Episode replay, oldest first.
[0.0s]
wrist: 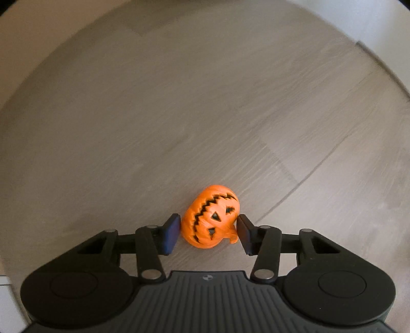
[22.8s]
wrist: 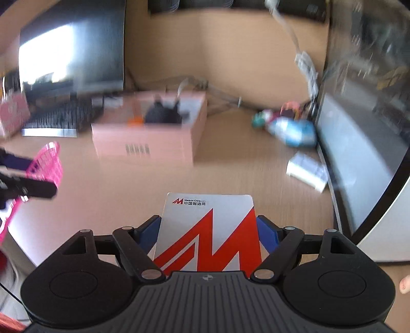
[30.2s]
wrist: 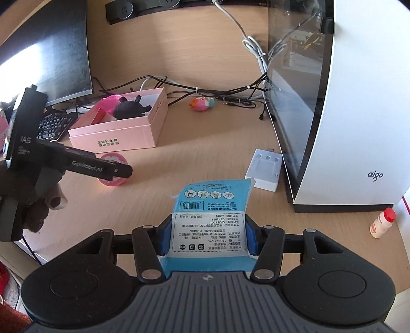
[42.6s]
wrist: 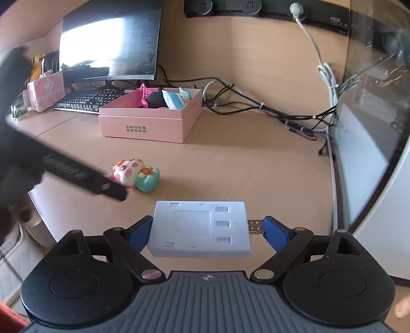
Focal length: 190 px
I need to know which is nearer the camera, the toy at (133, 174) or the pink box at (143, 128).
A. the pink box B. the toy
B
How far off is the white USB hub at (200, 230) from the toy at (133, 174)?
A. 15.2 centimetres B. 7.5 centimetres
A
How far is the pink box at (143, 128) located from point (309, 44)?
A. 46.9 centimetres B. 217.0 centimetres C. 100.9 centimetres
A
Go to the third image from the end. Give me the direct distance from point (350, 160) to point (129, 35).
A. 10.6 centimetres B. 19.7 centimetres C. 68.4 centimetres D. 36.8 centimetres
C
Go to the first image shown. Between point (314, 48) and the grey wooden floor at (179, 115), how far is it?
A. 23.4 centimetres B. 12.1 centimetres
A
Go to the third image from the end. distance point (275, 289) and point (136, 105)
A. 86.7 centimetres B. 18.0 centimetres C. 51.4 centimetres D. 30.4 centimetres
C
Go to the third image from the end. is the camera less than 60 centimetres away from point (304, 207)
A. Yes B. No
A
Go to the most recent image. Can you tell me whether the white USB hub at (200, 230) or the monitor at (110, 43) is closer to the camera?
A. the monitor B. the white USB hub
B
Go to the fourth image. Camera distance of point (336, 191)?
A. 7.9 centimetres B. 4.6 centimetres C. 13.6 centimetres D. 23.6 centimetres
D
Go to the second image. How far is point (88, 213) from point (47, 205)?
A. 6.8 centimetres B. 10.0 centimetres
B
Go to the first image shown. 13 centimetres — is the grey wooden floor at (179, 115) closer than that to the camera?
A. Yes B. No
B
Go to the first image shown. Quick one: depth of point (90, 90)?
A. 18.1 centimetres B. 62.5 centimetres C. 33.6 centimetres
A
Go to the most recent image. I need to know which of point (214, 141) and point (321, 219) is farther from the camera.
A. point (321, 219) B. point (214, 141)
B
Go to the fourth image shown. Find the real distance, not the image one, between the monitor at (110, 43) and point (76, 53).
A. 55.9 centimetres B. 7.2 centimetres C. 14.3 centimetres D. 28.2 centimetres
D
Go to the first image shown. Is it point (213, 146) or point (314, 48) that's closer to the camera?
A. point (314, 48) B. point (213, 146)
B
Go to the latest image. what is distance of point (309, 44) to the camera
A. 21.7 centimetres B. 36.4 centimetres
B
